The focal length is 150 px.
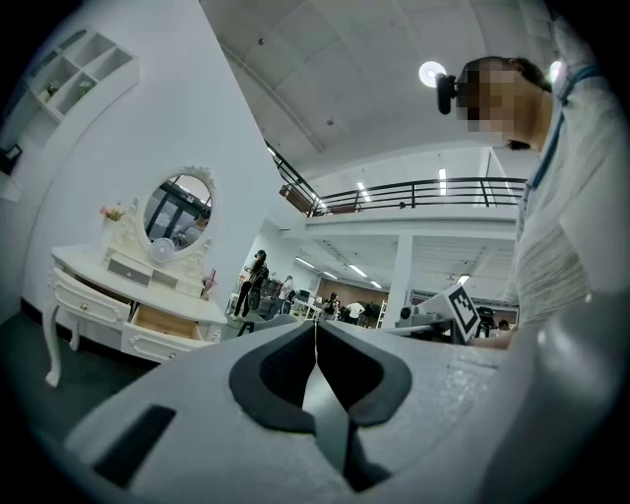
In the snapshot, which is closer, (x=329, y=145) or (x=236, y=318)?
(x=236, y=318)

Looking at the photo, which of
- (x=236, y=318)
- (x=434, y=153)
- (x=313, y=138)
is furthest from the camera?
(x=313, y=138)

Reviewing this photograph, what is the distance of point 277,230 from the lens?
443.4 centimetres

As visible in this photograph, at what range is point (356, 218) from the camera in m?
3.014

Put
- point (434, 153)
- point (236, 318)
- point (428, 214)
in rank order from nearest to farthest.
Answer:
1. point (428, 214)
2. point (236, 318)
3. point (434, 153)

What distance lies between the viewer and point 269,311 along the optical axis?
4258 mm

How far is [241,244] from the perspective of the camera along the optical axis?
120.9 cm

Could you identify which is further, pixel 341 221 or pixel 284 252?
pixel 284 252

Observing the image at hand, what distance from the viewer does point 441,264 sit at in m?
2.842

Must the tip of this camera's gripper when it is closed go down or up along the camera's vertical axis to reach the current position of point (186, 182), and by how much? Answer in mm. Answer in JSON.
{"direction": "up", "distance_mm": 535}

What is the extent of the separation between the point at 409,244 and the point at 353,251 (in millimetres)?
2159

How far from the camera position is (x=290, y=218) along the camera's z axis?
11.977 ft

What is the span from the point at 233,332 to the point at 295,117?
6.007 metres

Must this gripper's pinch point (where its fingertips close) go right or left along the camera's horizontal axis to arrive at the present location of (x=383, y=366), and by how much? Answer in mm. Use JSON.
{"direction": "right", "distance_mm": 20}

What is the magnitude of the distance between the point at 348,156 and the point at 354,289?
189.01 inches

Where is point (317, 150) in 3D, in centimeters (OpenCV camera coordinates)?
(6.7, -360.7, 488.1)

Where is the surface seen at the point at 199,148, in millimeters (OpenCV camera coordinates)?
(-872, -755, 822)

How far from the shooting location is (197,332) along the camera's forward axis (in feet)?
1.851

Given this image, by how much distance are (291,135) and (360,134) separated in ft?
7.898

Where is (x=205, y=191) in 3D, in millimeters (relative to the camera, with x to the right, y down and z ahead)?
(-843, -438, 948)

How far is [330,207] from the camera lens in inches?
150.23

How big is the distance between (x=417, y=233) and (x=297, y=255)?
3746mm

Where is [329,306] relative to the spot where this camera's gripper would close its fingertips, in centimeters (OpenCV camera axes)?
(40.5, 170.7, 422.2)

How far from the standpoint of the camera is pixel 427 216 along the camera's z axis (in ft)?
6.939

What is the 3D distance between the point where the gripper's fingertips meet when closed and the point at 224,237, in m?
1.225

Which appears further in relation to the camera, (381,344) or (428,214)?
(428,214)

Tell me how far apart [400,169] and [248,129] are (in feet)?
15.081
